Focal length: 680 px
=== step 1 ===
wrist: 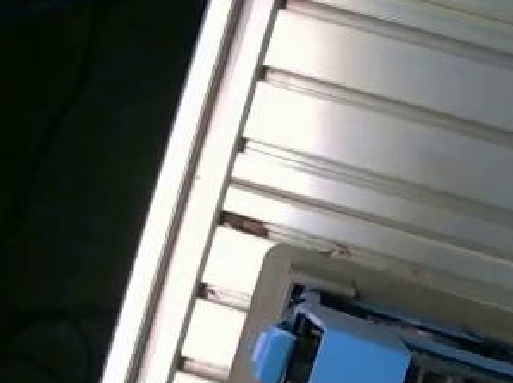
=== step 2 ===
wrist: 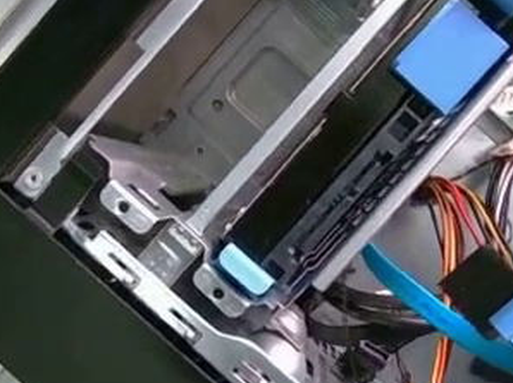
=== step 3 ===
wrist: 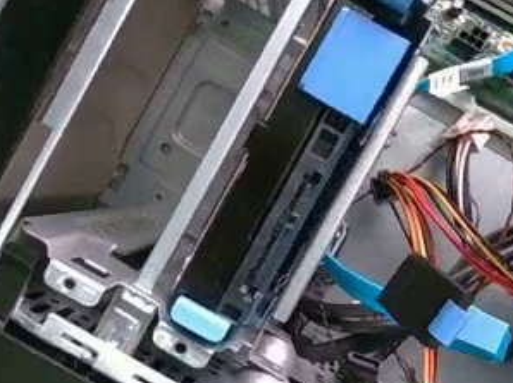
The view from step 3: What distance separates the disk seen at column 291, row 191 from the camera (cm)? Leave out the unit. 19
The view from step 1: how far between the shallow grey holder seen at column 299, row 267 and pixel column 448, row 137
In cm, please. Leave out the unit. 10
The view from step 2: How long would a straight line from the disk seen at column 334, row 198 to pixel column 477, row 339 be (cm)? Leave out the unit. 7
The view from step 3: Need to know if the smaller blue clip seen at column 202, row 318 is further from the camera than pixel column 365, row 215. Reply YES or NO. NO
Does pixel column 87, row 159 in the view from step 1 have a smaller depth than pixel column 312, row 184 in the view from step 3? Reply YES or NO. NO
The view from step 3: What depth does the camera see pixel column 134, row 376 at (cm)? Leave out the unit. 18
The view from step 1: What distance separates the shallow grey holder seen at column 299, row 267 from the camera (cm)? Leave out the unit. 34
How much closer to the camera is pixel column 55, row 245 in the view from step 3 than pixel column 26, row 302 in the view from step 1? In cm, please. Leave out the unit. 102
